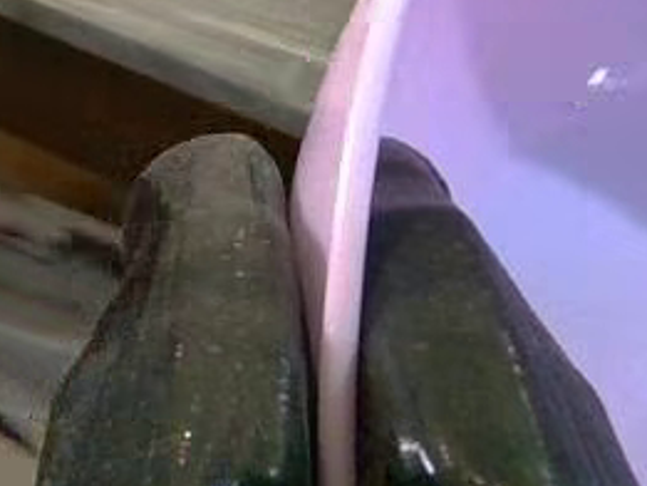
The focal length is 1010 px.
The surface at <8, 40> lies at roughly 0.48 m from the camera.
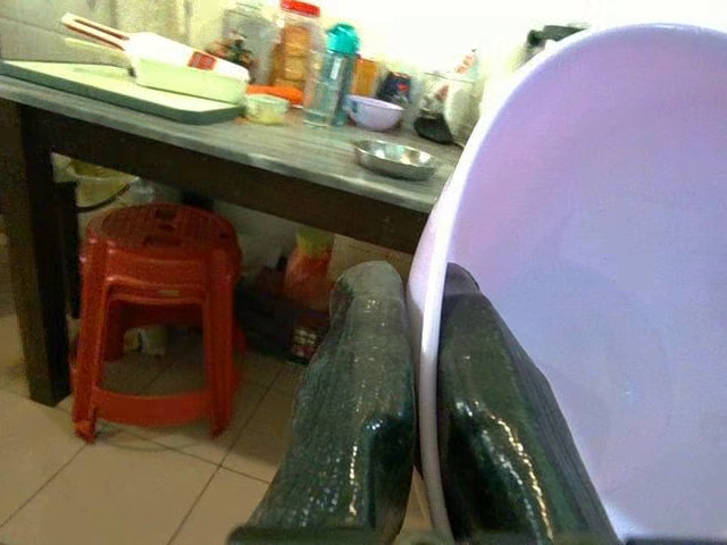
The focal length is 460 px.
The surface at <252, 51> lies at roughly 1.19 m from the camera.
